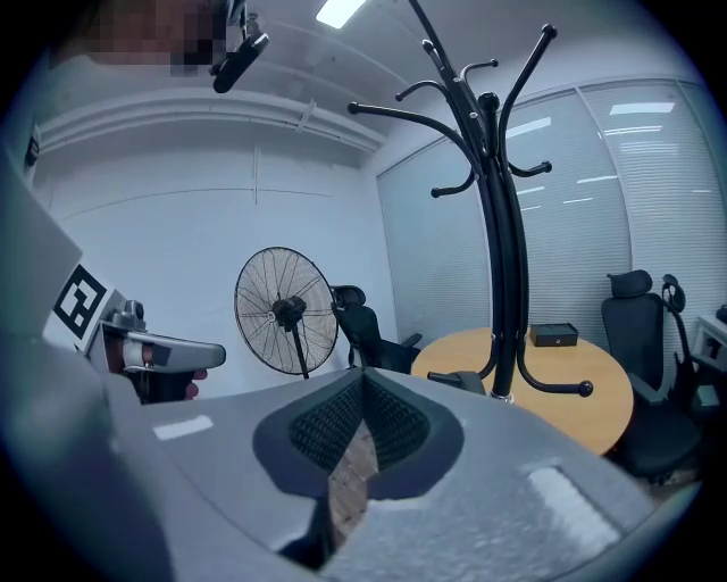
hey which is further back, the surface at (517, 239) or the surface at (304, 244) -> the surface at (304, 244)
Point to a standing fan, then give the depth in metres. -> (286, 309), 0.95 m
